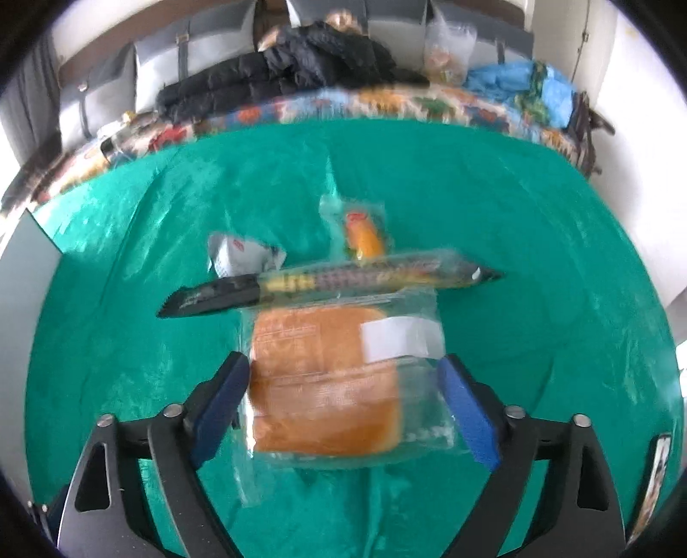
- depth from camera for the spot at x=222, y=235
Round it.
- Estimated at 16cm.
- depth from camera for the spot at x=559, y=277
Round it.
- Estimated at 19cm.
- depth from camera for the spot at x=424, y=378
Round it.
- Estimated at 11cm.
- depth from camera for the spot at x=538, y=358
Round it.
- Estimated at 15cm.
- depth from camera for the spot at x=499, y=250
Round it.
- Estimated at 21cm.
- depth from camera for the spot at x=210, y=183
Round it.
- Estimated at 26cm.
